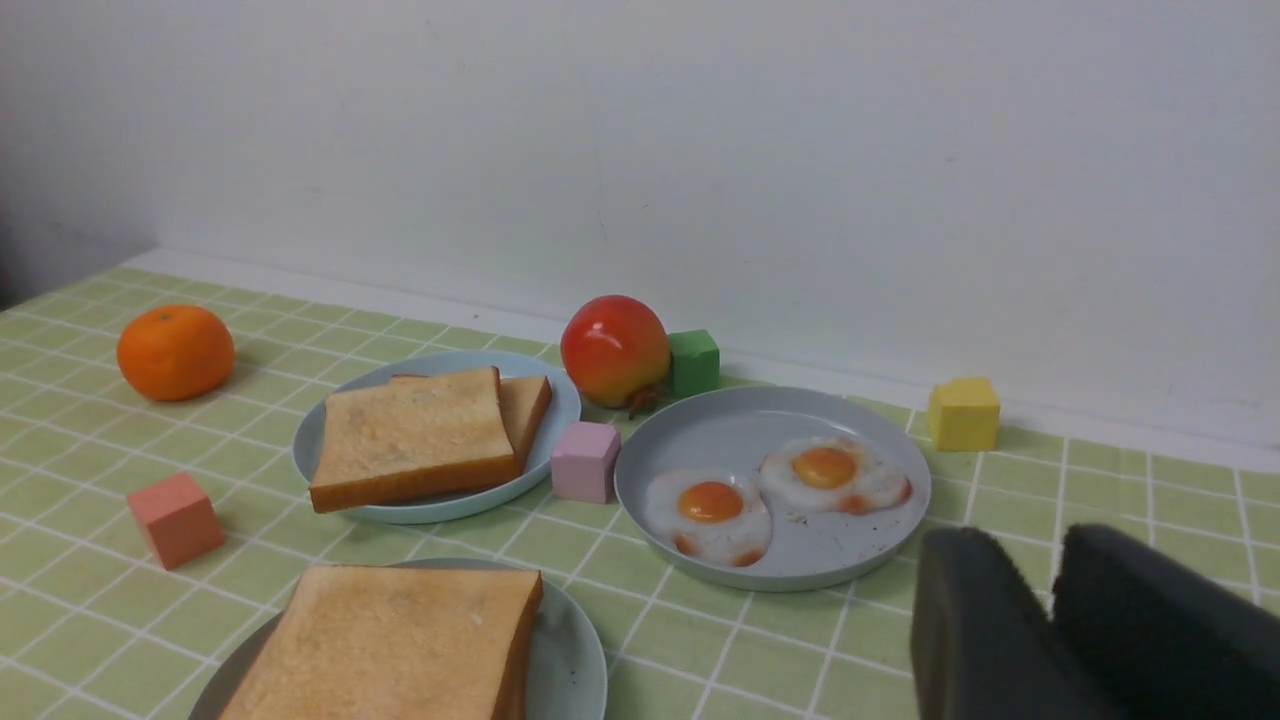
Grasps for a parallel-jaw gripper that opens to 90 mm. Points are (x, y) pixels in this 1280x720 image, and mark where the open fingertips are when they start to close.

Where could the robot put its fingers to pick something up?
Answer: [[128, 556], [228, 510]]

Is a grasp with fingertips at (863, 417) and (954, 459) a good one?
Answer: No

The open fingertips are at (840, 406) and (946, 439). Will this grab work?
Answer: No

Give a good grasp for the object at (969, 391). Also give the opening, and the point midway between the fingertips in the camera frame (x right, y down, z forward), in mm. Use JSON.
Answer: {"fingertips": [[913, 427], [1005, 426]], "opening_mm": 58, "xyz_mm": [194, 33, 588]}

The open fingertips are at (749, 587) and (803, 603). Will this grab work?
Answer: No

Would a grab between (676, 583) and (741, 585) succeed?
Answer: No

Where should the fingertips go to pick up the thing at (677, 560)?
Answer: [[673, 614], [785, 564]]

